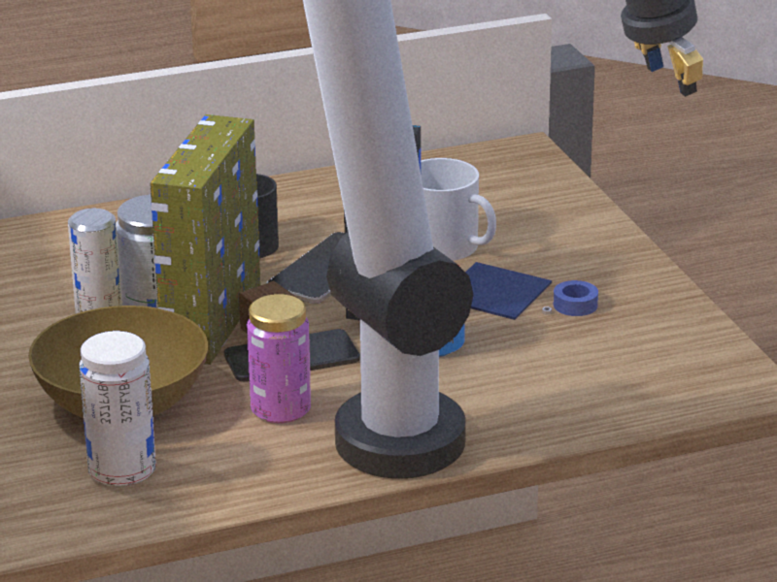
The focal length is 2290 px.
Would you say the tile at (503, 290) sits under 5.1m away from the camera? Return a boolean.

true

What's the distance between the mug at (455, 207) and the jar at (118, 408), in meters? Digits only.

0.60

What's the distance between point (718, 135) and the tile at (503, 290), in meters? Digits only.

1.97

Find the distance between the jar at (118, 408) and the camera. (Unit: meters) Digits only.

2.27

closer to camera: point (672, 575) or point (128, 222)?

point (128, 222)

